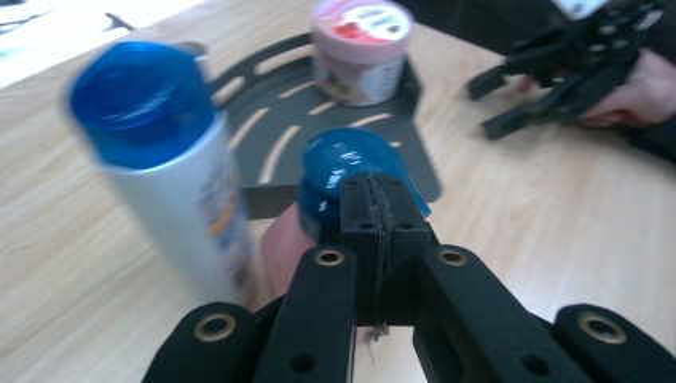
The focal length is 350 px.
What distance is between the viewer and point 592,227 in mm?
289

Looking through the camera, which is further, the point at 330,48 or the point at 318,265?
the point at 330,48

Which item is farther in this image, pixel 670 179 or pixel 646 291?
pixel 670 179

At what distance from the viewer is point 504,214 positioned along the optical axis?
29.0 cm

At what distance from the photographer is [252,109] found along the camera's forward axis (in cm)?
34.6

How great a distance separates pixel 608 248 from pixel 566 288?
0.06 m

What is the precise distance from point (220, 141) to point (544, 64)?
0.33 metres

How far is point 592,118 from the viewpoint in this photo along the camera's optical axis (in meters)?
0.34

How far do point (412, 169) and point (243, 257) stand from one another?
0.18 metres

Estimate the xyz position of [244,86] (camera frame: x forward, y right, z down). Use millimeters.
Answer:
(347, -94, -105)

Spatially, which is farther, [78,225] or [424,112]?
[424,112]

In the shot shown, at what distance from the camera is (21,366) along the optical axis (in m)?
0.20

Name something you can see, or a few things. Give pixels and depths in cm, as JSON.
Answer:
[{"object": "pink-lidded tub", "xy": [362, 48], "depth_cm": 30.4}, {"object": "blue cap", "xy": [149, 118], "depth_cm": 9.9}]

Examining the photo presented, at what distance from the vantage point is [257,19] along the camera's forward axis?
1.494 ft

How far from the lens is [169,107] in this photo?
0.10 metres

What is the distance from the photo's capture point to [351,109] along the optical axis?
355 mm

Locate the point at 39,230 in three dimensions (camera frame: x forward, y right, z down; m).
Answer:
(0.251, -0.219, 0.028)

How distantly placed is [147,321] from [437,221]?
8.63 inches
